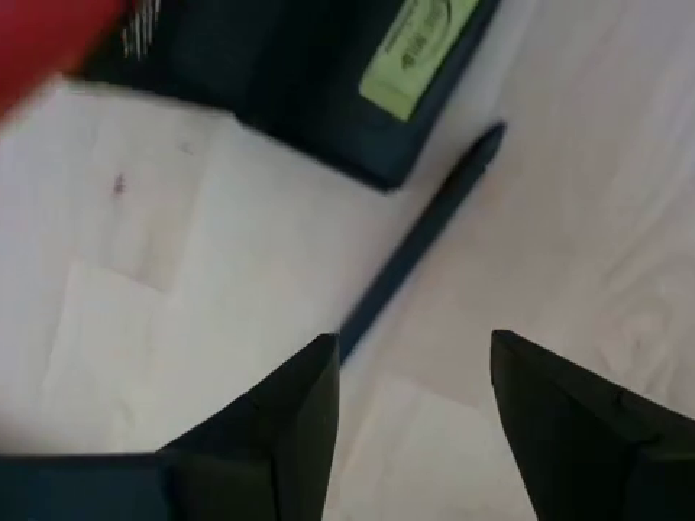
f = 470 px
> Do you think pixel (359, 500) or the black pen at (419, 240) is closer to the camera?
The black pen at (419, 240), by the look of it.
